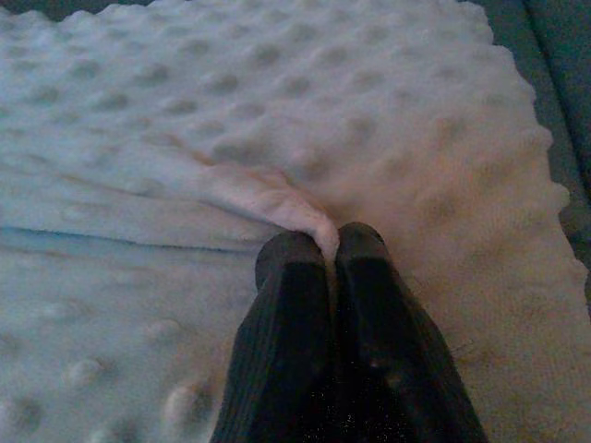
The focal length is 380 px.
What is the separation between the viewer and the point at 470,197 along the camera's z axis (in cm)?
10.9

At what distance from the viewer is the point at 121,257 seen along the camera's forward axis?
105mm

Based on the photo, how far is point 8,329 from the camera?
0.092 metres

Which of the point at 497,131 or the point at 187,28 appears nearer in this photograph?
the point at 497,131

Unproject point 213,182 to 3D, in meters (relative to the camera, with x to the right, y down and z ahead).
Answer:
(-0.024, -0.011, 0.109)

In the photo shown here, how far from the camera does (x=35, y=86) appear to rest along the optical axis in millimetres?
152

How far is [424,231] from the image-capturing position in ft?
0.345

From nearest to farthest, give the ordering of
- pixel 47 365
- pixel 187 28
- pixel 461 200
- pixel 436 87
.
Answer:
pixel 47 365
pixel 461 200
pixel 436 87
pixel 187 28

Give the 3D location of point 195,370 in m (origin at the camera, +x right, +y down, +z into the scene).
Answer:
(-0.023, 0.034, 0.084)

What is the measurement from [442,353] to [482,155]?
3.01 inches

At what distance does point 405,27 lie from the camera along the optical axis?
0.526ft

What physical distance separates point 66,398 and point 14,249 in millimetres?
52

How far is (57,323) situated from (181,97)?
0.299ft

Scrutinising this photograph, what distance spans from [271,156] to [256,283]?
48 millimetres

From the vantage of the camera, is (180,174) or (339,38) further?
(339,38)

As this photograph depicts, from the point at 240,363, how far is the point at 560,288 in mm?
81

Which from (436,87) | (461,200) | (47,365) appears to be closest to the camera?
(47,365)

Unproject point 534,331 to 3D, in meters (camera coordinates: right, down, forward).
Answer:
(0.055, 0.026, 0.087)

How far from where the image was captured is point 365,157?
0.119 metres

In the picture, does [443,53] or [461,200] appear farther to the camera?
[443,53]

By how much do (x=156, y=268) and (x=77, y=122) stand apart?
7.6cm

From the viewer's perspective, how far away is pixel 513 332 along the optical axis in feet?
0.288

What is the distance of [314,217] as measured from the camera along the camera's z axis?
92 mm
